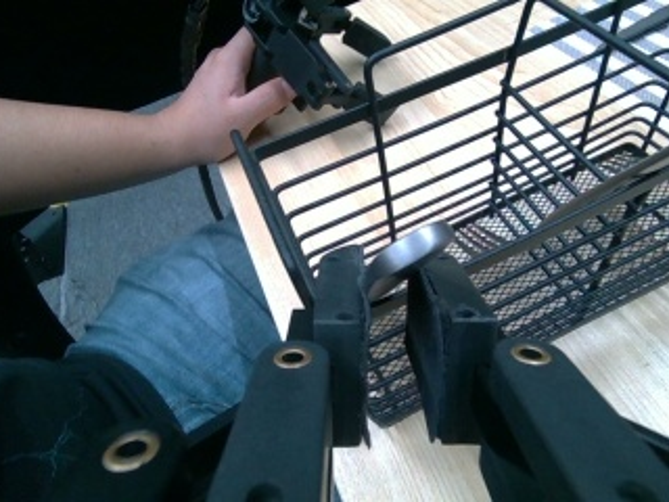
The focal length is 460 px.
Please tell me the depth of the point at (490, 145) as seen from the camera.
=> 0.323 metres
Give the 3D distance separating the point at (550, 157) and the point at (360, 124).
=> 0.146 metres
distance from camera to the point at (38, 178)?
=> 0.317 metres
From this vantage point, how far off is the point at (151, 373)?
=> 0.348 metres
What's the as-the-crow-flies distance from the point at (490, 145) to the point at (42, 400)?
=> 0.334 metres
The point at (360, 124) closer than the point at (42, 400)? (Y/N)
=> N
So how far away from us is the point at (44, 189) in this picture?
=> 0.325 metres
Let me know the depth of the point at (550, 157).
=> 0.299 metres
